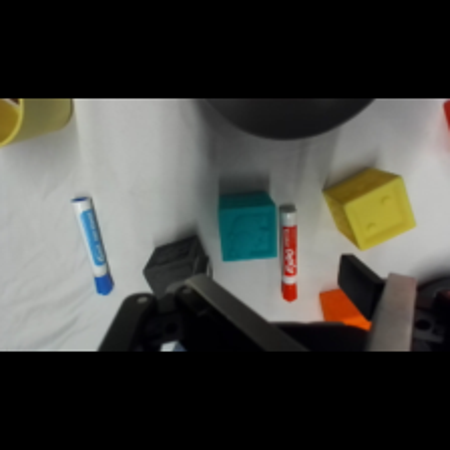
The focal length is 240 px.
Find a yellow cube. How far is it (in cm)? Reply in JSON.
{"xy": [370, 207], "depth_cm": 23.3}
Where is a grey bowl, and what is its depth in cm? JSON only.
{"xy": [286, 115], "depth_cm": 22.2}
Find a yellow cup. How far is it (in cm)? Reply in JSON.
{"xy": [35, 115], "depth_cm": 18.6}
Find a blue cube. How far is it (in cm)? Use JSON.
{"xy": [248, 226], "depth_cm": 23.8}
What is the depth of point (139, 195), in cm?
27.6
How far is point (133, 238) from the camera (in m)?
0.295
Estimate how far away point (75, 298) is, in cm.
32.6
